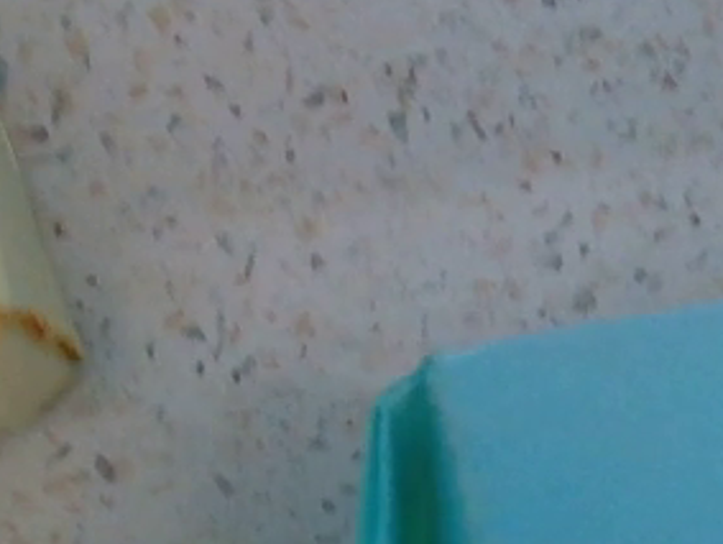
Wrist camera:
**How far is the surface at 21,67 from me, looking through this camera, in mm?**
139 millimetres.

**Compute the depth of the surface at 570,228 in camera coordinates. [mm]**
142 millimetres.

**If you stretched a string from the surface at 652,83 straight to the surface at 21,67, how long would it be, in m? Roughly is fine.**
0.09 metres.

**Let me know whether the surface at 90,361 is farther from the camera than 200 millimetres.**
No.

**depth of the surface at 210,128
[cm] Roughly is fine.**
14 centimetres.

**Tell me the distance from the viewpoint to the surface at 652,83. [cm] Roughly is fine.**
15 centimetres.

